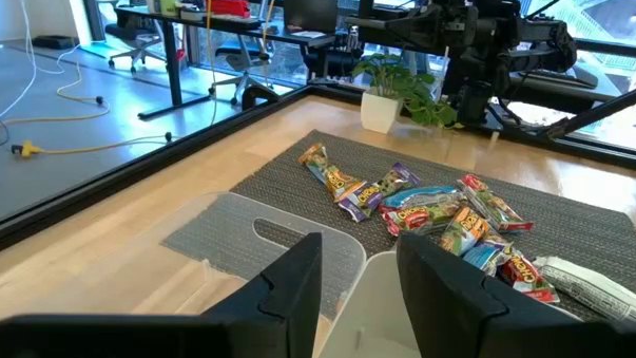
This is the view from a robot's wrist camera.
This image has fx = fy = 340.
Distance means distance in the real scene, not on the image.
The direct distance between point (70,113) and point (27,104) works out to 0.39 metres.
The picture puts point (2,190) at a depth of 1.72 metres.
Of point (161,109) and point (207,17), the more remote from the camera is point (161,109).
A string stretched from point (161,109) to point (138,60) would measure 1.38 metres.
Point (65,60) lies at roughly 3.75 metres from the camera.
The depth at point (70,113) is 2.61 metres.
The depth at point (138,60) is 3.79 metres.
